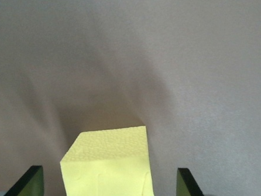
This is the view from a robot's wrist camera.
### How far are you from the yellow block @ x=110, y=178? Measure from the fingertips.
That's about 1.5 cm.

